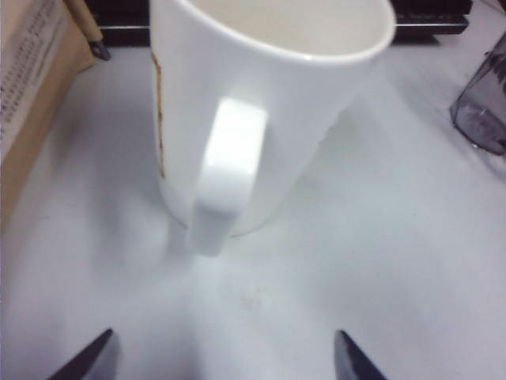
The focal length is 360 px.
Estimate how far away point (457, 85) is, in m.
0.348
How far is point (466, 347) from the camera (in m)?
0.195
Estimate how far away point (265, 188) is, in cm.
15.3
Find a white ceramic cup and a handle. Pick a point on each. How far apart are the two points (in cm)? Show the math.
White ceramic cup: at (255, 77), depth: about 10.1 cm
Handle: at (229, 168), depth: about 9.7 cm
Difference in the image plane: about 2.7 cm
Depth difference = 10.1 - 9.7 = 0.4 cm
Straight-line distance = sqrt(difference in the image plane^2 + depth difference^2) = sqrt(2.7^2 + 0.4^2) = 2.7 cm
